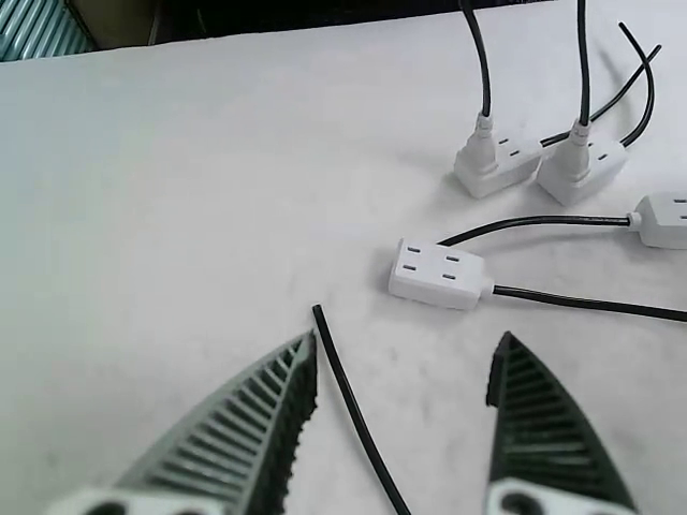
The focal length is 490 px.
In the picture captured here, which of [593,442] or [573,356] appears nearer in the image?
[593,442]

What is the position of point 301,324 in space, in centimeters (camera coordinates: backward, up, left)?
(-25.0, -3.7, 1.6)

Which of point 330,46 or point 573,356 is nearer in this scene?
point 573,356

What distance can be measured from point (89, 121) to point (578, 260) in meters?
0.32

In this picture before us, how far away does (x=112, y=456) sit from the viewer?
0.23m

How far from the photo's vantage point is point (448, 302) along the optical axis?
9.61 inches

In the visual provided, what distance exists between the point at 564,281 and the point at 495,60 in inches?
6.48

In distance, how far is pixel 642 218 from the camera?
260mm

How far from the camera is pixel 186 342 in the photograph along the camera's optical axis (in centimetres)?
24.9

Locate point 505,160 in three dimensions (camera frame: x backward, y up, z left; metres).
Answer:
(-0.274, 0.051, -0.096)

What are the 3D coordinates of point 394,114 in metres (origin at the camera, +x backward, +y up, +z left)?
(-0.309, 0.087, -0.039)

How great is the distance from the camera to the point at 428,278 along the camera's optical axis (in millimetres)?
238

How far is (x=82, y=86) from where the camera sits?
354 millimetres

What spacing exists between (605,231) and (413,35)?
0.603ft

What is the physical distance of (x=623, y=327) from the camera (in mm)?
239

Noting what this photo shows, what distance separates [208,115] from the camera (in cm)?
32.3

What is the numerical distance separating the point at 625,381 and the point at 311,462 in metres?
0.15

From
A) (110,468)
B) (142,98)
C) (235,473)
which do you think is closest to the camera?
(235,473)

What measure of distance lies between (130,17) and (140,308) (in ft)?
1.83

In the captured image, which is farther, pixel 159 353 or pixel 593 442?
pixel 159 353

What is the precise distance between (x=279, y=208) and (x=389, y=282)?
3.22 inches

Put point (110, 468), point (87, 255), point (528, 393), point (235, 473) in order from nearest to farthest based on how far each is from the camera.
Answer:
point (235, 473)
point (528, 393)
point (110, 468)
point (87, 255)

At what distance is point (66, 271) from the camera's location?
0.901ft
